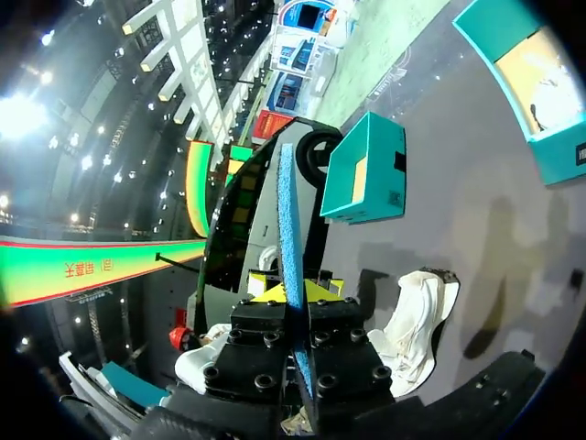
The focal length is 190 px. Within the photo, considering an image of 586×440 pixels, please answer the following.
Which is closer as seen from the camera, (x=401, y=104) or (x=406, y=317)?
(x=406, y=317)

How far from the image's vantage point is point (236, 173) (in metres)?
2.754

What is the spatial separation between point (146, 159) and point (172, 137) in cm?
129.6

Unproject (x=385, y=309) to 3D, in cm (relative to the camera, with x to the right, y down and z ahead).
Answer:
(24.2, 26.8, 44.1)

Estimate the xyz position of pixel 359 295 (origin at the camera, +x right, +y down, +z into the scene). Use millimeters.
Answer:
(213, 289, 598)

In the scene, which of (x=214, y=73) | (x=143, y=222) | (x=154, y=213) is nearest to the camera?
(x=143, y=222)

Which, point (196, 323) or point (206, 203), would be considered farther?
point (206, 203)

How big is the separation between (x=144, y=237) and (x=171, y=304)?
2710 millimetres

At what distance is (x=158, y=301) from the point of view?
17.965ft

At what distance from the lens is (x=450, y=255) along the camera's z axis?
290 millimetres

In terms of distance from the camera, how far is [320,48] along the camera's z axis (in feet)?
16.574

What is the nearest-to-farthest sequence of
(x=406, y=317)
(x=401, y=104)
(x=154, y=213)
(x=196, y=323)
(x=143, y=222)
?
(x=406, y=317) < (x=401, y=104) < (x=196, y=323) < (x=143, y=222) < (x=154, y=213)

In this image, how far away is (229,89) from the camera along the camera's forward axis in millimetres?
6515

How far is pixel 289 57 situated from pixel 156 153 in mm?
5960

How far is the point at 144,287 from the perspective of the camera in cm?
536.8

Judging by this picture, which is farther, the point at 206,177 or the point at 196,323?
the point at 206,177

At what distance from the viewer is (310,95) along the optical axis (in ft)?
20.097

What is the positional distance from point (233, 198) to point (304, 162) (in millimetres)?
1196

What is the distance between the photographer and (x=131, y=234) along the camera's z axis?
4.526 meters

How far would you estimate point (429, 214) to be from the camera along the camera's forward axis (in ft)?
1.245

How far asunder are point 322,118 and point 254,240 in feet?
14.504

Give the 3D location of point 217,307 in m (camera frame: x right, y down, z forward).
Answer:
(-1.181, 1.426, 2.452)

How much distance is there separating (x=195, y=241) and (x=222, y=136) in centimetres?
420.3
